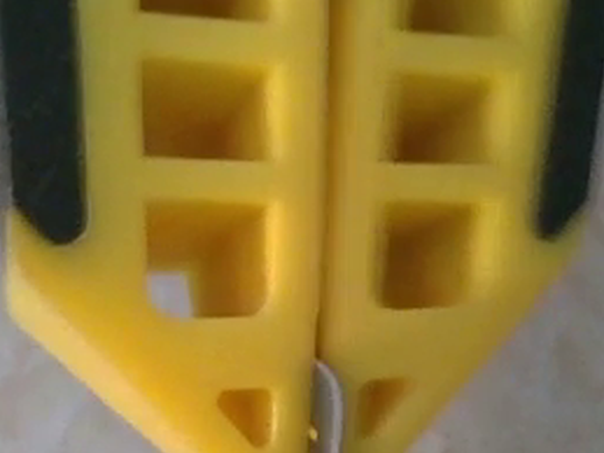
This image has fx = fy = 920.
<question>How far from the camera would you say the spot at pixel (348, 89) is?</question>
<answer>Roughly 7.9cm</answer>
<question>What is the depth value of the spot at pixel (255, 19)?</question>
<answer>Roughly 7.8cm</answer>
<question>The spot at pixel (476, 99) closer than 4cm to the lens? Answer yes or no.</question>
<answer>No</answer>
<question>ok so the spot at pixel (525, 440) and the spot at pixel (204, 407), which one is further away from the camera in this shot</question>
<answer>The spot at pixel (525, 440)</answer>
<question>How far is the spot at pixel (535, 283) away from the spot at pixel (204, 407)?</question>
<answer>Roughly 3.3cm</answer>
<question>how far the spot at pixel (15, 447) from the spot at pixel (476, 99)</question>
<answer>Roughly 28.3cm</answer>
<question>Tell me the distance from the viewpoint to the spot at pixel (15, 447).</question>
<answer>Roughly 32.5cm</answer>
